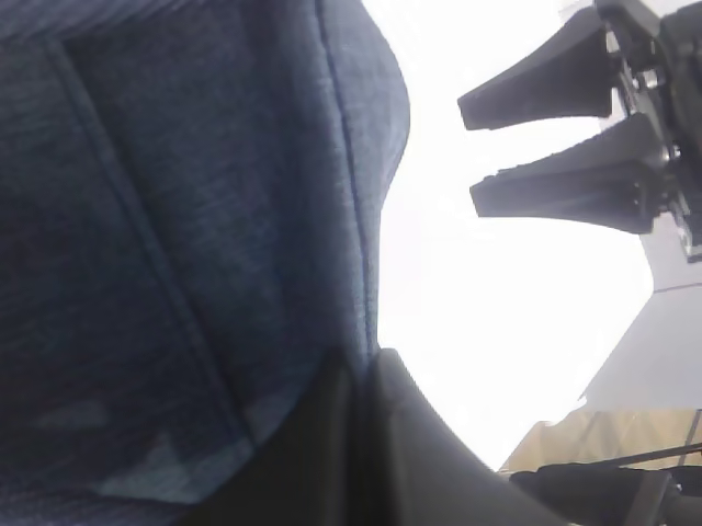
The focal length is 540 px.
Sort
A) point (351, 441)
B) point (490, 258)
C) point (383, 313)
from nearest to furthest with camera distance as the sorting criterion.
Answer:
point (351, 441) < point (383, 313) < point (490, 258)

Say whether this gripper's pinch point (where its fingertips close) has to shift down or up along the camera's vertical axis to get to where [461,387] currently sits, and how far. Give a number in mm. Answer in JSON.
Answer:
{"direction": "down", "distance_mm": 80}

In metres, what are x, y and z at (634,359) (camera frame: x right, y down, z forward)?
(0.907, 0.367, 1.742)

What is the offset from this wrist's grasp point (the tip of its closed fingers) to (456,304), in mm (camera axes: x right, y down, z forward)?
(85, 17, 324)

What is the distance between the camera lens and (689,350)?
161.2cm

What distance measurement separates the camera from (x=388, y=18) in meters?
0.460

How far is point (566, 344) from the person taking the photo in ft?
1.854

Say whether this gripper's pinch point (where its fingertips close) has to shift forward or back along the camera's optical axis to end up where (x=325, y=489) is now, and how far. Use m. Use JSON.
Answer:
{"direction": "back", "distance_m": 0.052}

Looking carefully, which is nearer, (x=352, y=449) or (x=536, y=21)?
(x=352, y=449)

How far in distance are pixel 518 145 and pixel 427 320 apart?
269mm

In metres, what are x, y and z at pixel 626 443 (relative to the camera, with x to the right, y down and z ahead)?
(1.212, 0.871, 2.394)

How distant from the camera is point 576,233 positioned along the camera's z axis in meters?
0.646

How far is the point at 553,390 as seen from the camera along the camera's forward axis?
525 millimetres

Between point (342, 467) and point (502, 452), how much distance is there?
16.11 inches

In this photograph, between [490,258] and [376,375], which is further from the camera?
[490,258]

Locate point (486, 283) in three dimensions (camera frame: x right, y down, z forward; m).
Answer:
(0.121, 0.034, 0.483)

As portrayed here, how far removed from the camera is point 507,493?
67mm

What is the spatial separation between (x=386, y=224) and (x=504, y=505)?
13.40 inches

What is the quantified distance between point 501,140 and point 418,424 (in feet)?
1.693

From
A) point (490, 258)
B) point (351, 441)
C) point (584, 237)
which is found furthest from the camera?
point (584, 237)

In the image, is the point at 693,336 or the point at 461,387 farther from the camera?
the point at 693,336

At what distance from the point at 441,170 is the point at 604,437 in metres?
2.217

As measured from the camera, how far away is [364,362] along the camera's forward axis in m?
0.107

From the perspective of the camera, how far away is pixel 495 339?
1.550 ft

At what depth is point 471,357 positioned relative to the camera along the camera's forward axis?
44.2 cm

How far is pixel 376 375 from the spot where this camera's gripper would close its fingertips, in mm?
20
